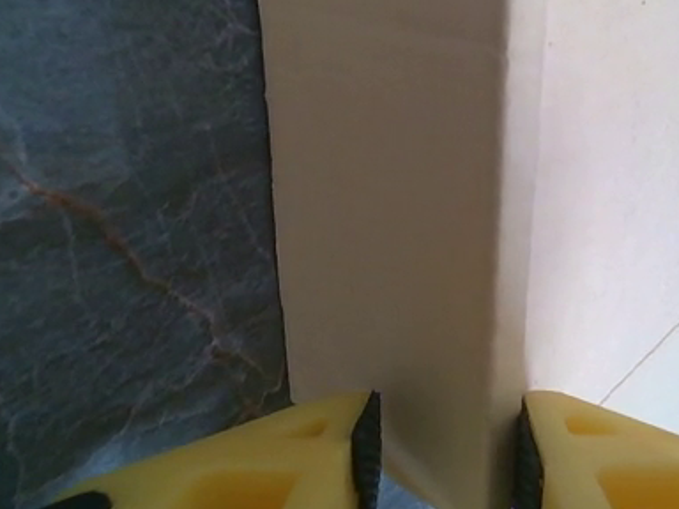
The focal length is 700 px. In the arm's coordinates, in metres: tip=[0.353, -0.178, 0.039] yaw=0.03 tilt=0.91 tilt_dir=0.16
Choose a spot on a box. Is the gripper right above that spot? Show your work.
Box: pixel (617, 55)
Going straight down, the gripper lands at: (440, 421)
Offset right in the image: about 0.030 m
Offset up in the image: about 0.045 m
Image right, in the arm's axes = (cos(yaw), sin(yaw)) = (cos(0.03), sin(0.03)) = (1.000, 0.030)
Image up, in the arm's axes = (-sin(yaw), cos(yaw)) = (-0.030, 1.000)
Move = offset right * image right + offset up * image up = 0.030 * (1.000, 0.030) + 0.045 * (-0.030, 1.000) = (0.029, 0.046) m
New position = tip + move = (0.353, -0.178) + (0.029, 0.046) = (0.382, -0.132) m
Distance to move = sqrt(0.029^2 + 0.046^2) = 0.054 m
Lined up (within 0.02 m)? 0.054 >= 0.02, so no
